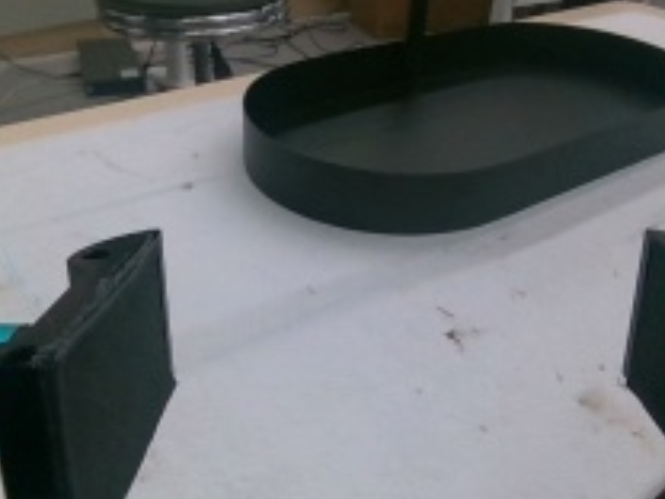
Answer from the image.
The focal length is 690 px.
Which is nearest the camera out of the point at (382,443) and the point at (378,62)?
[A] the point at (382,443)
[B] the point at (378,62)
A
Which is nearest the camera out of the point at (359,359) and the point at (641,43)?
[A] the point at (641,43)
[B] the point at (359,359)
B
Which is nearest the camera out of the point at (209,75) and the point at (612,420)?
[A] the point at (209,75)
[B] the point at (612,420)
B
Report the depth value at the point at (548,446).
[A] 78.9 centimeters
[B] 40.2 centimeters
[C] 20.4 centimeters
C
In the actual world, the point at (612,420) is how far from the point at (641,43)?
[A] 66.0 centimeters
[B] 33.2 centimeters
B
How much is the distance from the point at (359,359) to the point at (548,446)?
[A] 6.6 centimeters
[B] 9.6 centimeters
A
